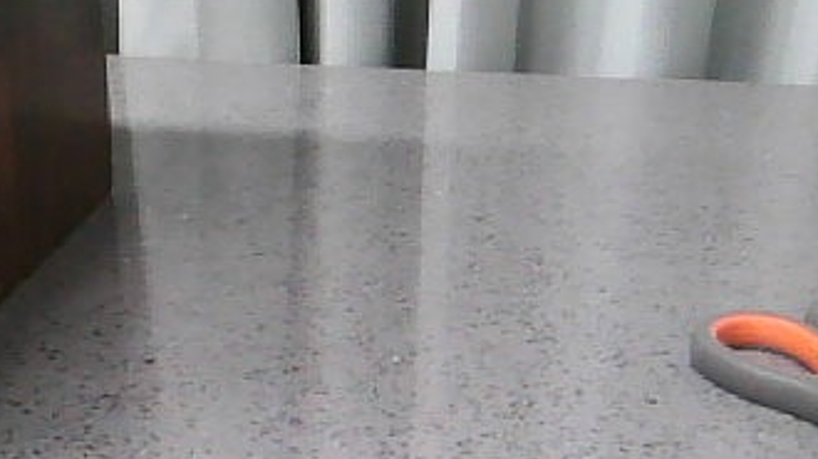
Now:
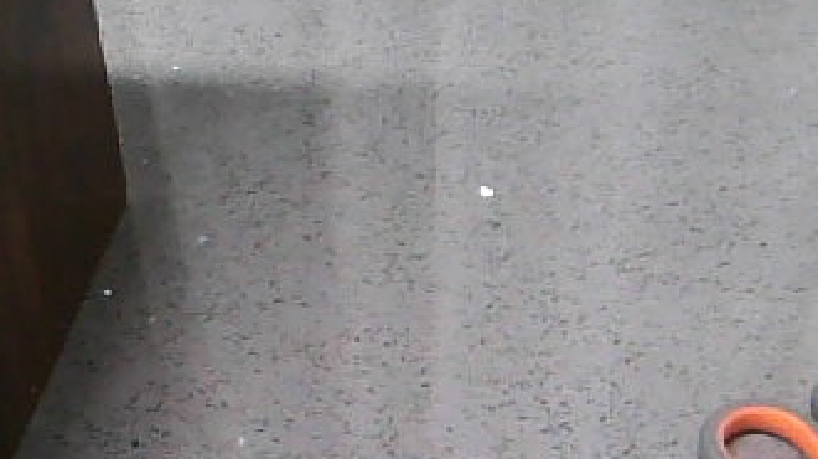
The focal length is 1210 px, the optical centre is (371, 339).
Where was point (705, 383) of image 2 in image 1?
[694, 318]
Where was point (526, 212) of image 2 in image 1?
[510, 213]
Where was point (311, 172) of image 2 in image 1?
[297, 184]
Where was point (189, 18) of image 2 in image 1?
[188, 98]
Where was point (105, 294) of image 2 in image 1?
[81, 242]
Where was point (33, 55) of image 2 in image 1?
out of view
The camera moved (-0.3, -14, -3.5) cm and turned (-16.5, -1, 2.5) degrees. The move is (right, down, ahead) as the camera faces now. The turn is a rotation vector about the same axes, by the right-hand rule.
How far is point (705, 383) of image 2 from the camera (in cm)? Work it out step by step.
Match in image 1: (694, 318)
Lens distortion: small
Without the rotation = (694, 318) rotated by (16.5, 1, -2.5) degrees = (725, -59)
Shift in y = -59 - 383 = -442 px
Pixels from centre = -59 - 339 = -398 px
Depth = (focal length × move down - pixels from centre × move ahead) / shift = (1210 × (-14) - (-398) × (-3.5)) / (-442) = (-16940 - 1393) / (-442) = -18333 / (-442) = 41.5 cm
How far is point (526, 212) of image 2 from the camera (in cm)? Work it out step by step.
Match in image 1: (510, 213)
Lens distortion: small
Without the rotation = (510, 213) rotated by (16.5, 1, -2.5) degrees = (529, -169)
Shift in y = -169 - 212 = -381 px
Pixels from centre = -169 - 339 = -508 px
Depth = (focal length × move down - pixels from centre × move ahead) / shift = (1210 × (-14) - (-508) × (-3.5)) / (-381) = (-16940 - 1778) / (-381) = -18718 / (-381) = 49.1 cm
